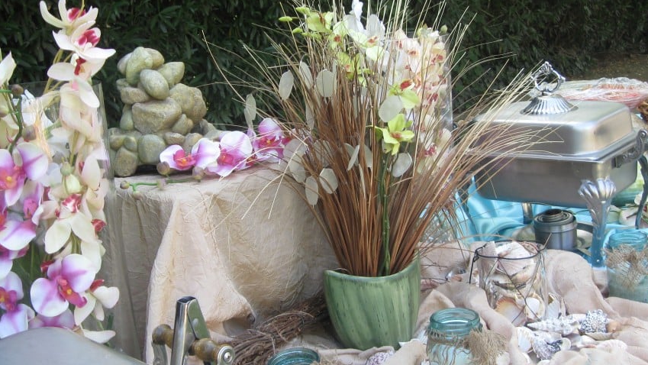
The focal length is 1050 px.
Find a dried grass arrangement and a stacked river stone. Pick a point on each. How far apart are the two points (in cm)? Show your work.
Dried grass arrangement: pixel (378, 122), depth ≈ 173.7 cm
Stacked river stone: pixel (155, 111), depth ≈ 181.8 cm
Gap across the image ≈ 38.2 cm
Depth gap = 181.8 - 173.7 = 8.1 cm
Total distance = √(gap across the image² + depth gap²) = √(38.2² + 8.1²) = 39.0 cm
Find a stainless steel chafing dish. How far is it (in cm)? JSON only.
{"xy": [569, 151], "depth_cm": 203.7}
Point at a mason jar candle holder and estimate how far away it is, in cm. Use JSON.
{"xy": [452, 356], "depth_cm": 160.7}
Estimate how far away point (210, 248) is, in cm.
180.7
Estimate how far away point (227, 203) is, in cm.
181.1
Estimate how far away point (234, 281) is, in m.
1.86
